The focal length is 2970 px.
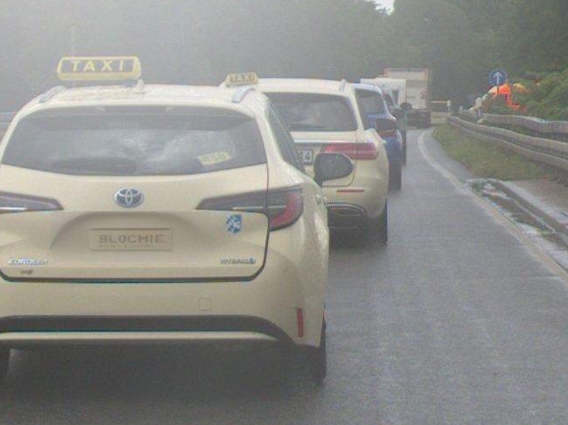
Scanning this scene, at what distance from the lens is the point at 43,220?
13122mm

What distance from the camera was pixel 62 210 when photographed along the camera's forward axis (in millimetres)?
13117

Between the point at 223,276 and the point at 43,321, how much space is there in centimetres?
81

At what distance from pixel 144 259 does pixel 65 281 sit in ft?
1.21

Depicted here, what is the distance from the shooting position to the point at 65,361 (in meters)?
13.1

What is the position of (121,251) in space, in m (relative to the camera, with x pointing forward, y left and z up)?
(13.04, 0.71, -0.17)

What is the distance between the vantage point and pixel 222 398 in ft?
44.9

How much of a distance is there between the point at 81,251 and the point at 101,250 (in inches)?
3.4

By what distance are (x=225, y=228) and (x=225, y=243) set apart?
67 millimetres

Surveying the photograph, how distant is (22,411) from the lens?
13.3 m

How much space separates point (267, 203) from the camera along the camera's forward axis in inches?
518

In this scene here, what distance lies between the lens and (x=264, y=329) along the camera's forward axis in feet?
42.8

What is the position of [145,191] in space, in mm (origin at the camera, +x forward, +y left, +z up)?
(13093, 610, 91)

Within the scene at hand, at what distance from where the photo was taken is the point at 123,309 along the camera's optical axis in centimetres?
1306

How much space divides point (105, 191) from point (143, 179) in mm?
178

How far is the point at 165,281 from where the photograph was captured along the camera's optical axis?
13.0 metres

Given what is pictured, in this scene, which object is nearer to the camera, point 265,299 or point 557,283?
point 265,299

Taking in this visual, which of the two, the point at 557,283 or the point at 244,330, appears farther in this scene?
the point at 557,283

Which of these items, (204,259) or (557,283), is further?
(557,283)

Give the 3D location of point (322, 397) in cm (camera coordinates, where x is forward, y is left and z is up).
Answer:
(1373, -18, -85)

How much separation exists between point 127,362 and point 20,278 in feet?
1.98
